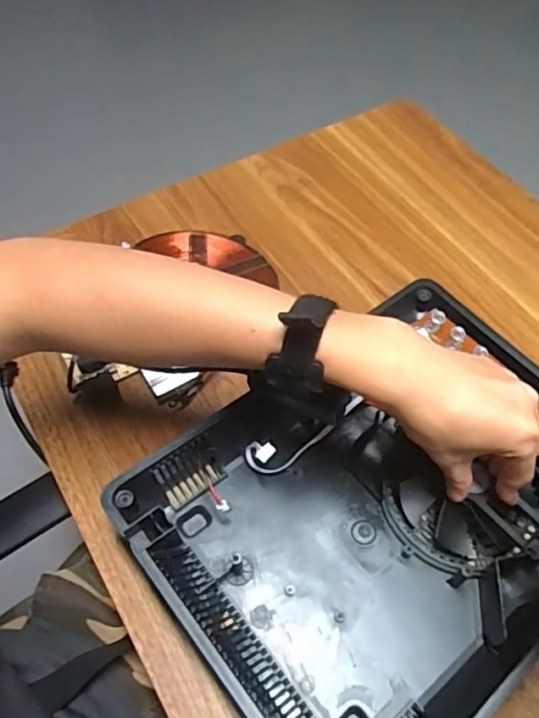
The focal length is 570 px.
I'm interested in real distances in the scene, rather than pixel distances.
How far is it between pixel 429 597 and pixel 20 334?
325 millimetres

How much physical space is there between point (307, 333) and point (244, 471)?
0.168m

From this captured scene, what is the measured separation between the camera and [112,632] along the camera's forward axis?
518mm

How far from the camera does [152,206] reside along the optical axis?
26.24 inches

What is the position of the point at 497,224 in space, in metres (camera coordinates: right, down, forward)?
(0.256, -0.151, 0.634)

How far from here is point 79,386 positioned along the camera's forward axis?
516mm

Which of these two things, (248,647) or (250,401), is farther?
(250,401)

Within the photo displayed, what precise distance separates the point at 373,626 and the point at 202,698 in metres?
0.127

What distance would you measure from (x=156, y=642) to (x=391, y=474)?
0.215m

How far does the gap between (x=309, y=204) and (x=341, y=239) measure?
6.5 cm

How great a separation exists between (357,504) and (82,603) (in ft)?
0.956

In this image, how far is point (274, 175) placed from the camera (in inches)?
27.42

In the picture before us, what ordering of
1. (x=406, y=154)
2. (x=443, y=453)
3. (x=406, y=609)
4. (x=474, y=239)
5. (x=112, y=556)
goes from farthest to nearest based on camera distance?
(x=406, y=154), (x=474, y=239), (x=112, y=556), (x=406, y=609), (x=443, y=453)

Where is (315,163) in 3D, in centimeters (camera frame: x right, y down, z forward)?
(5.7, -23.6, 70.0)

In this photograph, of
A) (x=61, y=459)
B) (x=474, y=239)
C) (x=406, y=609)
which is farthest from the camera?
(x=474, y=239)

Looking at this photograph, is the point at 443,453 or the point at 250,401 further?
the point at 250,401

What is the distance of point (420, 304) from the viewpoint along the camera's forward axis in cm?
51.3

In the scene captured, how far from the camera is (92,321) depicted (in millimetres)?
342

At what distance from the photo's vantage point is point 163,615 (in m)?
0.409

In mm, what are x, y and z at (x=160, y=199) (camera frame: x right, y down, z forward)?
(-124, -181, 669)

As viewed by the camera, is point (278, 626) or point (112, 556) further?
point (112, 556)

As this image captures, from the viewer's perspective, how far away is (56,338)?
354 mm

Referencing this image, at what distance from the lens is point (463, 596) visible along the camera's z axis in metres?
0.393
